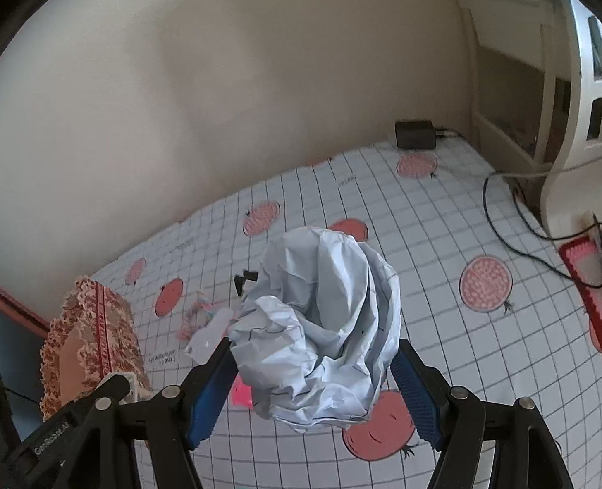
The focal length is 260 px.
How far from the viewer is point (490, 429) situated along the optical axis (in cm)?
4.6

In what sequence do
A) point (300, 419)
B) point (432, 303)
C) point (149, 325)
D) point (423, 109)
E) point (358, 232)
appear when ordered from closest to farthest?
point (300, 419) < point (432, 303) < point (358, 232) < point (149, 325) < point (423, 109)

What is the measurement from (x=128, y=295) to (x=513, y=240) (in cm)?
65.9

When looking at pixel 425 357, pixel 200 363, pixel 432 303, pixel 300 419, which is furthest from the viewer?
pixel 200 363

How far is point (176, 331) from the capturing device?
0.328 m

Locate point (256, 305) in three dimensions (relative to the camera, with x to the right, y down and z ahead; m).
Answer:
(-0.018, 0.024, 0.098)

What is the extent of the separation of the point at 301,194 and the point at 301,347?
33.8 cm

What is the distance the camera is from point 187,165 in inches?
19.61

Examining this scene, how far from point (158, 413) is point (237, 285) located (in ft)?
0.772

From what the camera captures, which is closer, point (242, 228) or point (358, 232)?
point (358, 232)

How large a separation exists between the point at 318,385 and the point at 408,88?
1.684ft

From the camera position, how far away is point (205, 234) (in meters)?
0.438

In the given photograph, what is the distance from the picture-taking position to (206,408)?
0.070 metres

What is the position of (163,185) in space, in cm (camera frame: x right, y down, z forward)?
(-32.0, -14.5, 52.6)

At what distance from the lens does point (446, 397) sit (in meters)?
0.062

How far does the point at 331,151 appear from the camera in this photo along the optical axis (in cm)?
50.1

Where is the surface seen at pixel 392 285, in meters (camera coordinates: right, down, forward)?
(0.037, 0.016, 0.098)

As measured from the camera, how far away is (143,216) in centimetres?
58.1

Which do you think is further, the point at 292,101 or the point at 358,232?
the point at 292,101

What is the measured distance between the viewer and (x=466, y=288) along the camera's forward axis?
0.221 metres

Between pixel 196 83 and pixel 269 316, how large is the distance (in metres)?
0.465

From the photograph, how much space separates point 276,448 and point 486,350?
0.740 feet
